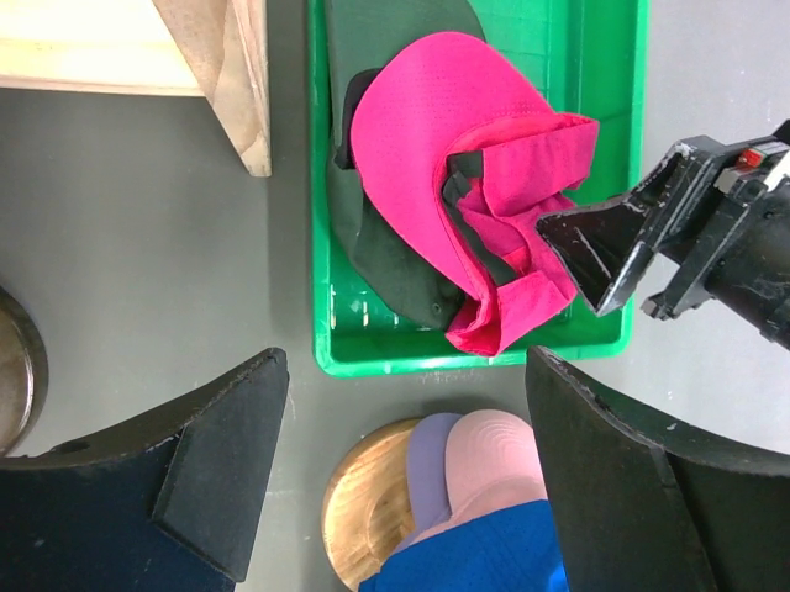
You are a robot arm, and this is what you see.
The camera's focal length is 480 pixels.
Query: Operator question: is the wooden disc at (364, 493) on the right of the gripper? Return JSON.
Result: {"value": false}
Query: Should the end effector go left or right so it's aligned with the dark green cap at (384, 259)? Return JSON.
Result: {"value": "left"}
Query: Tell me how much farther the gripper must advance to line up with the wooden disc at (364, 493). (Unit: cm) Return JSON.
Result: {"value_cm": 4.2}
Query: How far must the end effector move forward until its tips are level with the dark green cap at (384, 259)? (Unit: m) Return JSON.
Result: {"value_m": 0.131}
